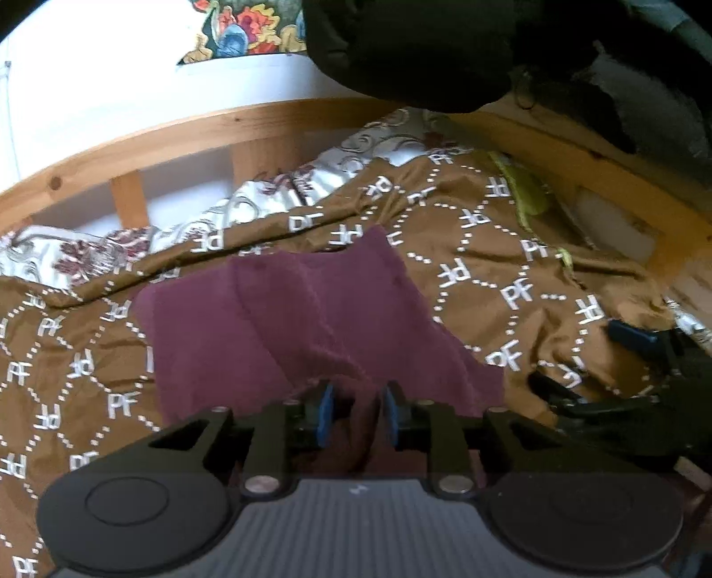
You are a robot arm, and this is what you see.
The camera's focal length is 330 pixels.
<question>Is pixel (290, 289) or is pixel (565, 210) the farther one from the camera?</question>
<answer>pixel (565, 210)</answer>
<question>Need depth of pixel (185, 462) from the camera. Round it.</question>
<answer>approximately 6 centimeters</answer>
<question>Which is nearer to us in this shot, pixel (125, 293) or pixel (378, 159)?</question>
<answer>pixel (125, 293)</answer>
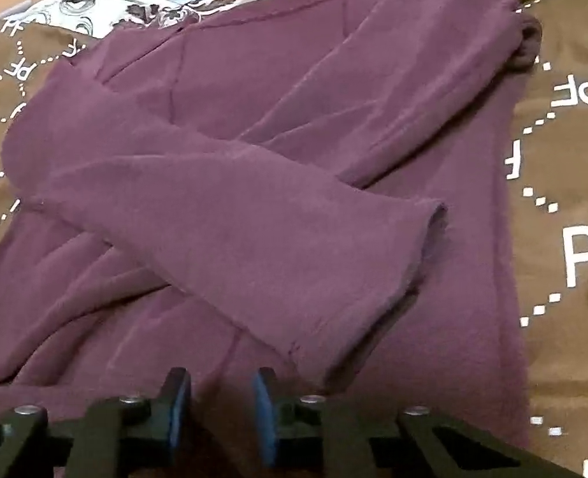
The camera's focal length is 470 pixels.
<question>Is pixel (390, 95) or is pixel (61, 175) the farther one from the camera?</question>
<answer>pixel (61, 175)</answer>
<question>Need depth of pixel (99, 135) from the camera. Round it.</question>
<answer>approximately 34 centimeters</answer>
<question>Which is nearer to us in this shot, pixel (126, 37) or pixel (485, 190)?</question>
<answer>pixel (485, 190)</answer>
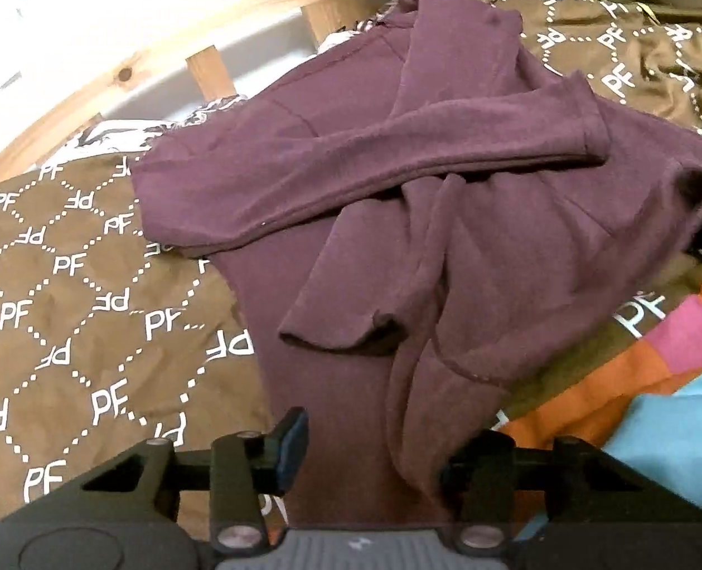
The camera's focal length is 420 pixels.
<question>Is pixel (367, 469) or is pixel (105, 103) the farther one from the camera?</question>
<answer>pixel (105, 103)</answer>
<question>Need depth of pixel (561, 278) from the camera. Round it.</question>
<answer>approximately 19 centimeters</answer>
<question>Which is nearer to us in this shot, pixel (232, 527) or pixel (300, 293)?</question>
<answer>pixel (232, 527)</answer>
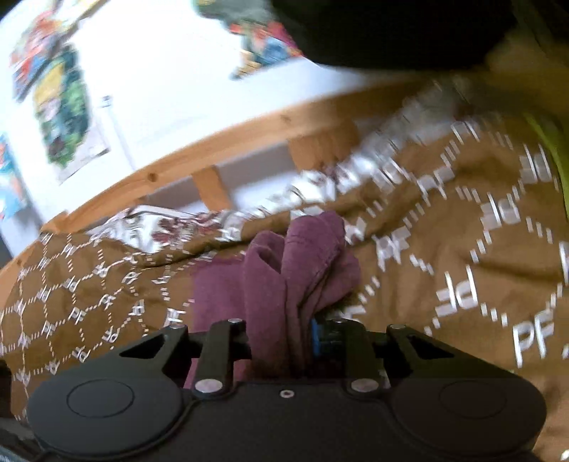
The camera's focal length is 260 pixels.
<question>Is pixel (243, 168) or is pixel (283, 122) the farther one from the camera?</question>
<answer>pixel (243, 168)</answer>
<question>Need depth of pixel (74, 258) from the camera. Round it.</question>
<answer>approximately 40 centimeters</answer>
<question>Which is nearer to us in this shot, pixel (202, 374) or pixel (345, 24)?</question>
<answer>pixel (202, 374)</answer>
